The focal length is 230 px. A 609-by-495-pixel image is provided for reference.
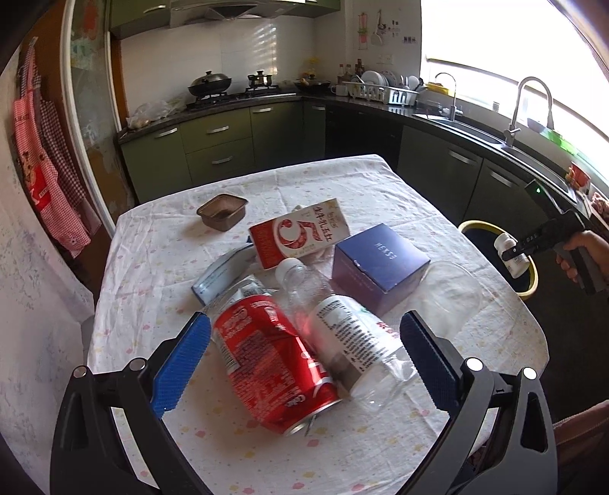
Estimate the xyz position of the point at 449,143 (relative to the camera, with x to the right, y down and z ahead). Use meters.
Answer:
(0.565, -0.410, 0.695)

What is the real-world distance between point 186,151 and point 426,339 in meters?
1.557

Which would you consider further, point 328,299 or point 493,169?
point 493,169

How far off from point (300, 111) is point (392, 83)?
2.288 feet

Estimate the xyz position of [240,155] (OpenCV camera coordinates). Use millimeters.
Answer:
(-411, -646, 1452)

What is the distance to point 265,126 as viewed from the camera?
4.627 feet

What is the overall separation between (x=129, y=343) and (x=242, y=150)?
147.3 cm

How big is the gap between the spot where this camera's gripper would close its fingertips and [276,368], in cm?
5.3

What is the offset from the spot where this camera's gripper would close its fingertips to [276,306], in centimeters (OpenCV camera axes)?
(-2.1, 1.3, 6.7)

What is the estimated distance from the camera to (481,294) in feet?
0.804

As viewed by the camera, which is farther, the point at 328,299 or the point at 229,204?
the point at 229,204

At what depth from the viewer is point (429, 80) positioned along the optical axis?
1054 millimetres

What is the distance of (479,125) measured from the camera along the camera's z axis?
87.8 cm

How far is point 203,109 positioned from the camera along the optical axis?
3.915ft

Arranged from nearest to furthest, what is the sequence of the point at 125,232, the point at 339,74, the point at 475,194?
the point at 125,232 < the point at 475,194 < the point at 339,74

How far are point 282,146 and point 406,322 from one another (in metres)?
1.663

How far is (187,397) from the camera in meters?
0.170

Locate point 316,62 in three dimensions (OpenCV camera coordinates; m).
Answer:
(0.135, -1.723, 1.632)

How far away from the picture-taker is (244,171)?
153.3 centimetres

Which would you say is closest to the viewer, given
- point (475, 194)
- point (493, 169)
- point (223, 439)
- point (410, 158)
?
point (223, 439)

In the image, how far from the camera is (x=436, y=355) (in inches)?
2.77

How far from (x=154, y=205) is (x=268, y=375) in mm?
397

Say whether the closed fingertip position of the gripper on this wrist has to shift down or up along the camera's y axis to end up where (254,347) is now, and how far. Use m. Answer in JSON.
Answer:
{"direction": "down", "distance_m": 0.037}

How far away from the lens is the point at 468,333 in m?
0.207

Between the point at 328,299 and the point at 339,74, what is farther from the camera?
the point at 339,74

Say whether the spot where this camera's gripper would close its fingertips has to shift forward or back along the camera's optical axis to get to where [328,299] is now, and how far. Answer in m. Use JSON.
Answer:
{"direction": "forward", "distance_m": 0.050}

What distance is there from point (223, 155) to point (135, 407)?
1.582 m
